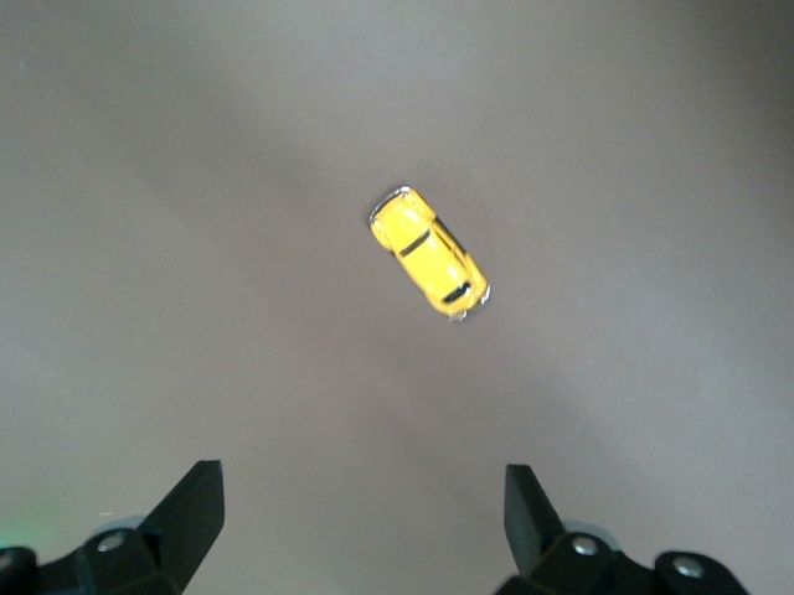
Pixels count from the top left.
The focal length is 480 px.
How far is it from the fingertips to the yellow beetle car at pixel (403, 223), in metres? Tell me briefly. 0.227 m away.
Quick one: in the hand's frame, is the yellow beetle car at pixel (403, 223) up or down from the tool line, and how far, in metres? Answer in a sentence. The gripper should go 0.093 m up.
